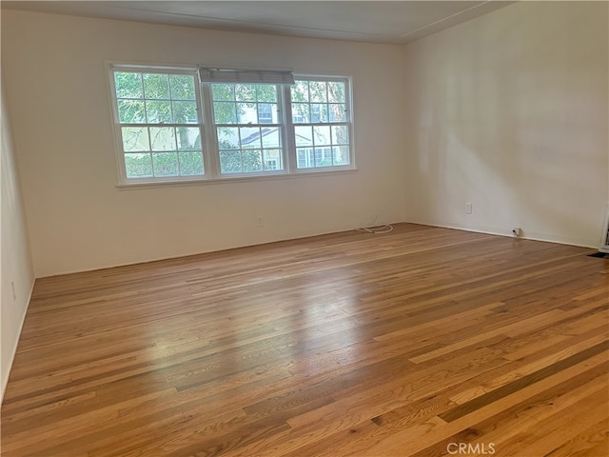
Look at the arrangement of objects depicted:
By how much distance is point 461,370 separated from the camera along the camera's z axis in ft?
6.60

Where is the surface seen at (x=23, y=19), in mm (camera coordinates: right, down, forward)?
(-2671, -1984, 4008)

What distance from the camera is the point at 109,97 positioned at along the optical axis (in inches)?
175

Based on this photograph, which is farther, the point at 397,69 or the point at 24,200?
the point at 397,69

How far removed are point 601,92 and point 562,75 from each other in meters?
0.43

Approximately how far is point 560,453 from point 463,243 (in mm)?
3571

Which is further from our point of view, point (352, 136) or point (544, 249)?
point (352, 136)

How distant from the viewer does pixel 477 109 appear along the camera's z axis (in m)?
5.22

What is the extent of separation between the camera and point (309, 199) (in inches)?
224

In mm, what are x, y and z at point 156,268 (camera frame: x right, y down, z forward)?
(-1553, 425, 4430)

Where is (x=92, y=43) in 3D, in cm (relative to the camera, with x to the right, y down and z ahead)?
(-217, -190, 432)

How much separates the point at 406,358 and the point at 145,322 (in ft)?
5.84

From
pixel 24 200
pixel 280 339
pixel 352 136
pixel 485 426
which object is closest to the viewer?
pixel 485 426

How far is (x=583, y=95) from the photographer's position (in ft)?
13.6

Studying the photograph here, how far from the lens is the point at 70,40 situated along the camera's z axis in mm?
4227

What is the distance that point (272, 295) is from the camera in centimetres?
332

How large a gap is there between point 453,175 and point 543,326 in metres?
3.51

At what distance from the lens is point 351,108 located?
5871 mm

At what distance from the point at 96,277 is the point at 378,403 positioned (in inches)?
134

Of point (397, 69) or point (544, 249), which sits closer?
point (544, 249)

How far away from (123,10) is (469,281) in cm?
408

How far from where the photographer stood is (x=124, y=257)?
4.67 meters

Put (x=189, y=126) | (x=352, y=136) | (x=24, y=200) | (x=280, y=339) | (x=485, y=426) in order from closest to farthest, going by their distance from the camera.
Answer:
(x=485, y=426)
(x=280, y=339)
(x=24, y=200)
(x=189, y=126)
(x=352, y=136)
